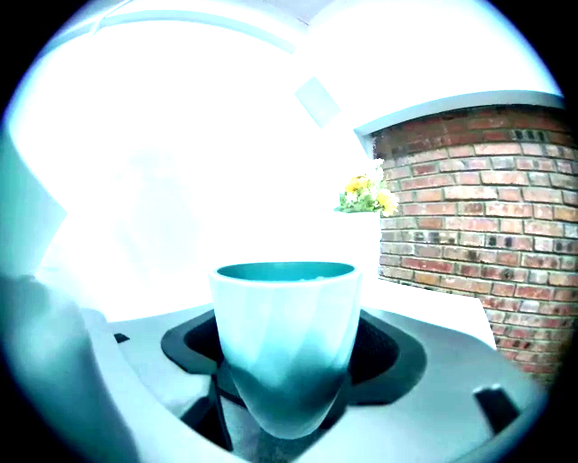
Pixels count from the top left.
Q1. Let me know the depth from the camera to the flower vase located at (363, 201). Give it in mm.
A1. 280 mm

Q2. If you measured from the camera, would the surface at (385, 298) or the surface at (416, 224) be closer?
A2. the surface at (385, 298)

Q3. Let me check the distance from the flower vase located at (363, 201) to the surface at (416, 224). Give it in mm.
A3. 417 mm

